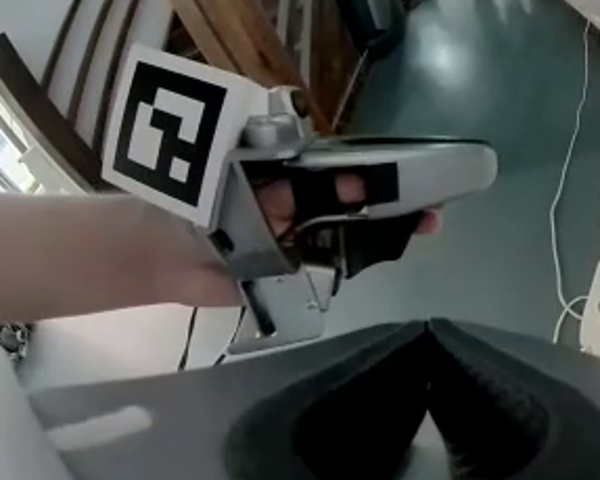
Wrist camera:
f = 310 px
> Work out how far the point at 266,259 is from the camera's viewpoint. [meters] No need to be exact. Format: JSON
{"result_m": 0.16}
> Which sits closer to the camera, the point at 519,199 or the point at 460,21, in this frame? Format: JSON
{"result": "point at 519,199"}
> From where this photo was taken, how far away is the point at 291,186, in meters? No need to be exact. Format: JSON
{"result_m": 0.16}
> Give me the range from the camera to the point at 168,282. [meters] No need to be exact. Format: JSON
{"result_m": 0.20}
> How far back from the lens is the point at 247,280, in meters? No need to be exact. Format: JSON
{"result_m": 0.19}
> Straight-line distance, the point at 519,199 to the point at 247,280, in meters? No need to be exact. Format: JSON
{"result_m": 0.94}
> Need depth of the point at 170,101 from the camera. [meters] No need to be exact. Format: JSON
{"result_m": 0.13}
> Kindly provide the distance between the point at 170,101 and the point at 266,259. [meters] No need to be exact. Format: JSON
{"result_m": 0.08}
